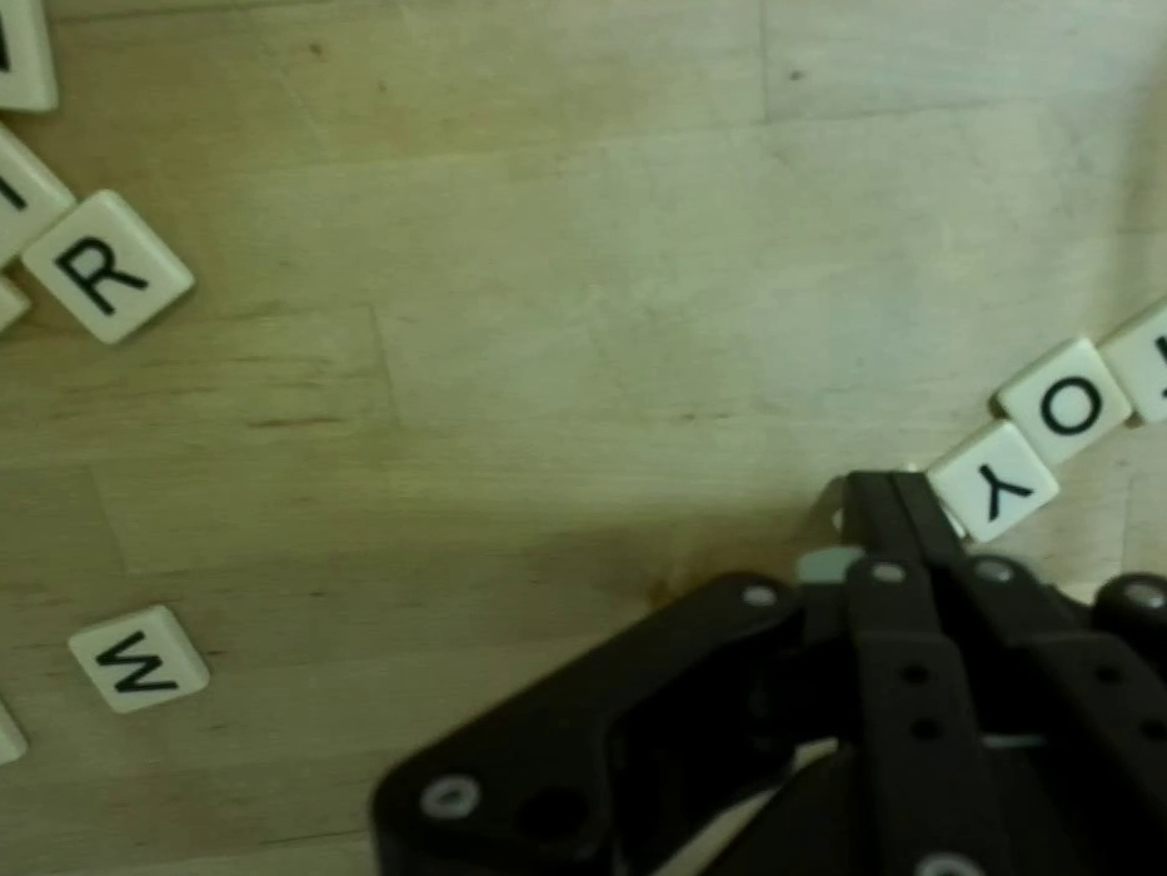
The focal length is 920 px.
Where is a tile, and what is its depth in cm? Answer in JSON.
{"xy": [100, 260], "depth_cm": 14.6}
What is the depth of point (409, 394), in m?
0.162
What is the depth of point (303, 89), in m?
0.142
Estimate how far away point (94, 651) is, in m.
0.173
